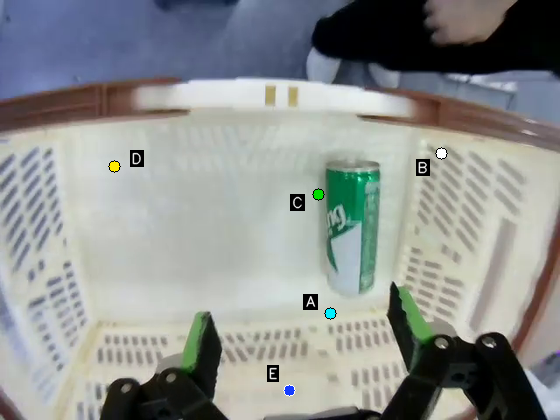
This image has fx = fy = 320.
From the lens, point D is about 10.9 inches away.
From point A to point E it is 5.1 inches.
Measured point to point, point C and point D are 8.1 inches apart.
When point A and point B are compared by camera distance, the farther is point A.
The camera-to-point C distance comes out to 12.6 inches.
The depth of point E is 10.2 inches.
